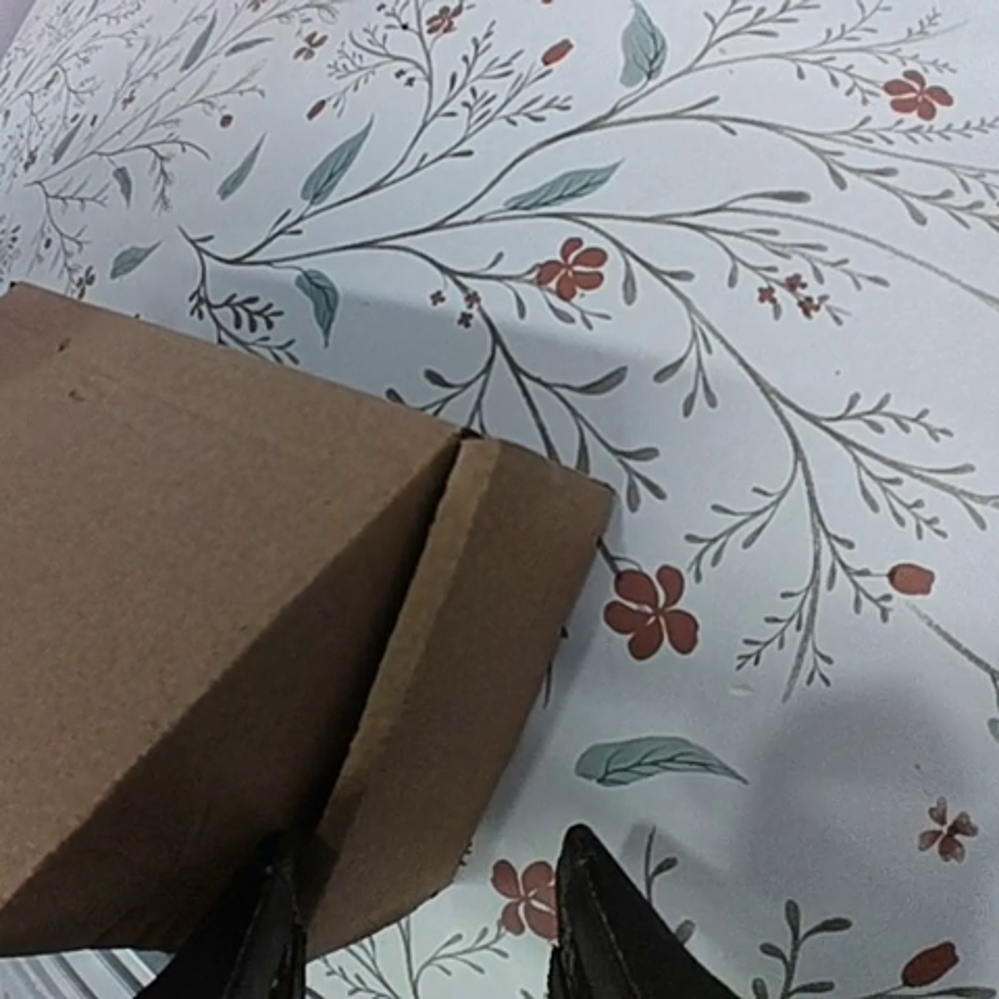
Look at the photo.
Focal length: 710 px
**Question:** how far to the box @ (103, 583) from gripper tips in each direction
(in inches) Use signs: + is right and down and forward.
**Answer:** [-1.7, -1.5, 0.5]

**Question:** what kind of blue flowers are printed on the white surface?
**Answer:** The printed flowers are red, not blue.

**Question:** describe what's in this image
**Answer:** Two dark gripper fingers are at the edge of a brown cardboard item lying on a white surface printed with red flowers, grey stems and green leaves.

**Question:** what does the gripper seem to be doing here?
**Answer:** Likely grasping or releasing a cardboard flap

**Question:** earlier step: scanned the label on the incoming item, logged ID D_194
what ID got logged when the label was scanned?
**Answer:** D_194

